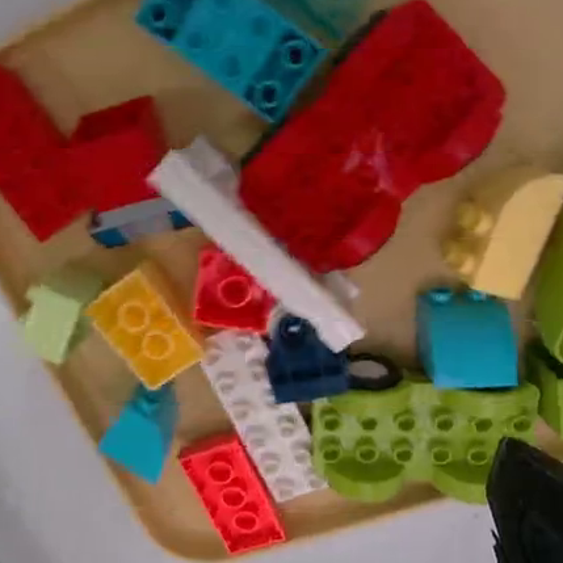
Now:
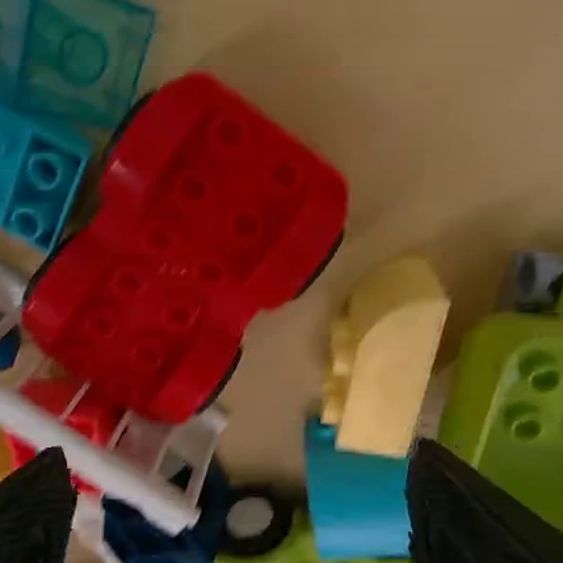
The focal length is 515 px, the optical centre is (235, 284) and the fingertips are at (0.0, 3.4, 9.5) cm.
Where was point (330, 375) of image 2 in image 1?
[453, 249]
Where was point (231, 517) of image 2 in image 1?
[355, 366]
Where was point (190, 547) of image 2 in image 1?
[340, 372]
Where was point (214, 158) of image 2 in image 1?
[425, 58]
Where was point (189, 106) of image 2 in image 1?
[416, 19]
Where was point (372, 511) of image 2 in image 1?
[483, 351]
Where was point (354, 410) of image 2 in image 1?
[490, 259]
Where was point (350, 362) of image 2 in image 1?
[492, 222]
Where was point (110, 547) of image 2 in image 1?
[267, 377]
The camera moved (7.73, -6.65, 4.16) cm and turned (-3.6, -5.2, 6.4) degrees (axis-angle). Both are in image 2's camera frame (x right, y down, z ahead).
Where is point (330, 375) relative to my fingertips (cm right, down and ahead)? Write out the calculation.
Same point in image 1: (453, 249)
Lens distortion: small
Without the rotation = (453, 249) rotated by (3.6, 5.2, -6.4) degrees = (505, 186)
Parallax in y = 186 - 375 = -189 px
Pixels from centre = 186 - 284 = -98 px
Depth = (focal length × move down - pixels from centre × move ahead) / parallax = (515 × (-6.65) - (-98) × 4.16) / (-189) = (-3424.75 - (-407.68)) / (-189) = -3017.07 / (-189) = 16.0 cm
Right of the camera = (x - centre x) × depth / focal length = (330 - 235) × 16.0 / 515 = 3.0 cm
Down from the camera = (y - centre y) × depth / focal length = (375 - 284) × 16.0 / 515 = 2.8 cm
Offset = (right, down, depth) - fingertips = (3.0, 2.8, 16.0) - (0.0, 3.4, 9.5) = (3.0, -0.6, 6.5) cm
Between the fingers? no
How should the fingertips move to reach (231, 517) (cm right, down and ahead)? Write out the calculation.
Same point in image 1: (355, 366)
Lens distortion: small
Without the rotation = (355, 366) rotated by (3.6, 5.2, -6.4) degrees = (411, 318)
Parallax in y = 318 - 517 = -199 px
Pixels from centre = 318 - 284 = 34 px
Depth = (focal length × move down - pixels from centre × move ahead) / parallax = (515 × (-6.65) - 34 × 4.16) / (-199) = (-3424.75 - 141.44) / (-199) = -3566.19 / (-199) = 17.9 cm
Right of the camera = (x - centre x) × depth / focal length = (231 - 235) × 17.9 / 515 = -0.1 cm
Down from the camera = (y - centre y) × depth / focal length = (517 - 284) × 17.9 / 515 = 8.1 cm
Offset = (right, down, depth) - fingertips = (-0.1, 8.1, 17.9) - (0.0, 3.4, 9.5) = (-0.1, 4.7, 8.4) cm
Between the fingers? no
